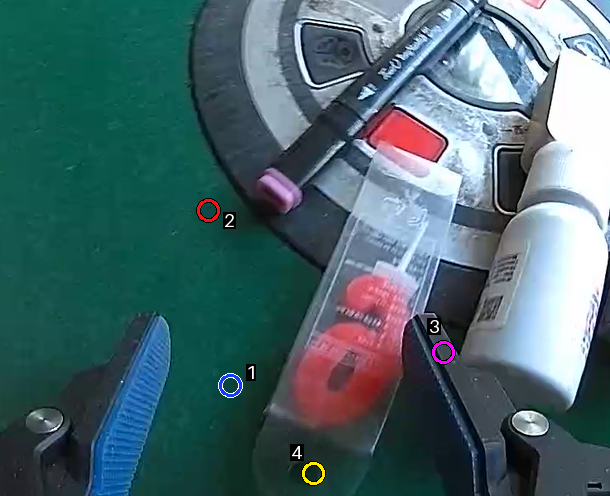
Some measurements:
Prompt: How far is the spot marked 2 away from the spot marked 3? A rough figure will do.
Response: That's roughly 9 centimetres.

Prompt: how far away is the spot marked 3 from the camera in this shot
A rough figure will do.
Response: Roughly 10 centimetres from the viewpoint.

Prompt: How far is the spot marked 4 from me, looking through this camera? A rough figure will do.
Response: Close to 12 centimetres.

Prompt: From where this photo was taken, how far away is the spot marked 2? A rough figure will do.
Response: Estimated at 16 centimetres.

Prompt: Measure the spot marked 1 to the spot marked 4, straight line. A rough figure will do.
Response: Roughly 3 centimetres.

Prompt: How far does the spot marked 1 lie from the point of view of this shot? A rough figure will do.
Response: 14 centimetres or so.

